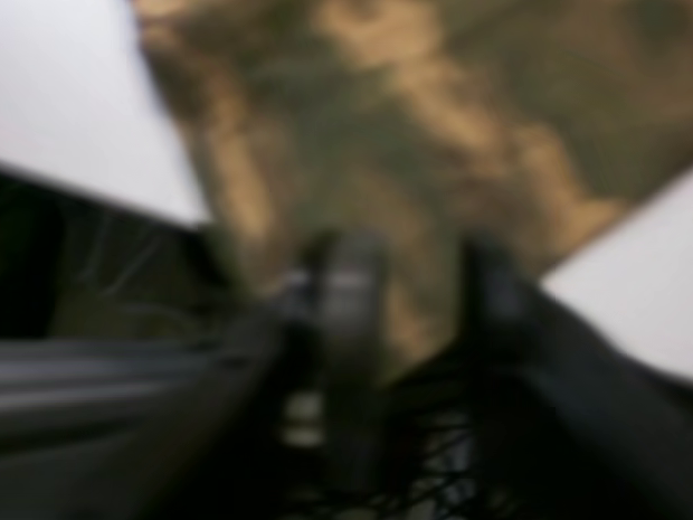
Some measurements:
Find the depth of the T-shirt seen at 480,74.
a) 17.2cm
b) 8.8cm
Answer: a)
how far is the spot at pixel 609,87 from the spot at pixel 293,175 in real life
a) 3.3cm
b) 5.6cm
c) 9.4cm
d) 15.8cm
Answer: c)
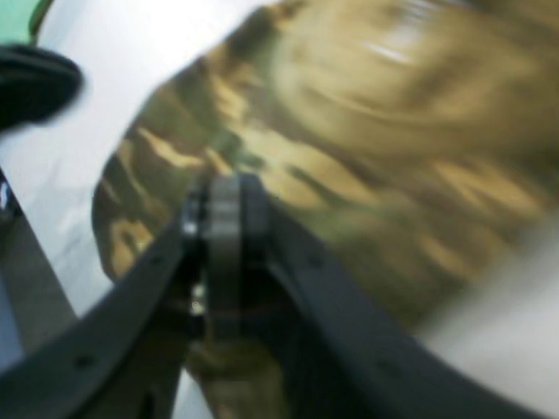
Find the depth of the spot at pixel 549,150.
a) 15.9cm
b) 8.0cm
Answer: a)
how far is the spot at pixel 62,267 from the spot at pixel 319,296 in real life
a) 31.3cm
b) 16.3cm
c) 8.5cm
Answer: a)
